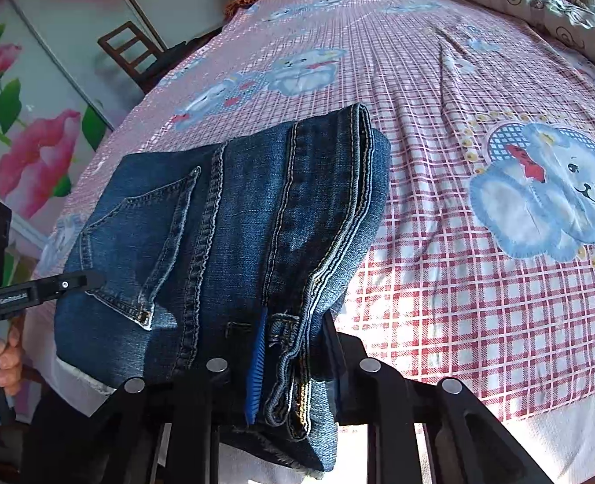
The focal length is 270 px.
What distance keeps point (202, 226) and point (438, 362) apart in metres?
0.154

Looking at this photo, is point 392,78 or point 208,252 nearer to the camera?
point 208,252

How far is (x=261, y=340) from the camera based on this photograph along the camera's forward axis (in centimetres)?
9.0

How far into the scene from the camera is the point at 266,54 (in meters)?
0.423

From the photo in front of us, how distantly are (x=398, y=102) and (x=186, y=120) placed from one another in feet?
1.005

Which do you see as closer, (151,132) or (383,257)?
(383,257)

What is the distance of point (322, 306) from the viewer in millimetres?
113

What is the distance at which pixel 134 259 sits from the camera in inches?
7.12

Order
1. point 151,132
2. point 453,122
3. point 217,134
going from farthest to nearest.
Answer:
point 151,132
point 217,134
point 453,122

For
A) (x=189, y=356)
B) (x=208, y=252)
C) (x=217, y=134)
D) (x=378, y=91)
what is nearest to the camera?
(x=189, y=356)

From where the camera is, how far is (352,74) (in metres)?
0.273

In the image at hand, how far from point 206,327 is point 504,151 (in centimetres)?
23.6

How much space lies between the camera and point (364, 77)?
26.1 centimetres

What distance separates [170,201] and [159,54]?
1.795m

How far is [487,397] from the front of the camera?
9.0 centimetres

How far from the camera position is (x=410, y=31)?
12.81 inches

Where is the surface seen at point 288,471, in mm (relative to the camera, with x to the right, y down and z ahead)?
(-4, 119, 104)

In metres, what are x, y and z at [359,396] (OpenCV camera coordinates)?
(0.018, 0.044, 0.067)

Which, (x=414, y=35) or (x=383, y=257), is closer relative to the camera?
(x=383, y=257)

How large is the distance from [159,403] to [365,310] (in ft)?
0.353

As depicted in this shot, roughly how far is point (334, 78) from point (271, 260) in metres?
0.258

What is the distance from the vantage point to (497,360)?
0.318 feet

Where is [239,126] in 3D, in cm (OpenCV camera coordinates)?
(-6.5, -13.1, 28.2)
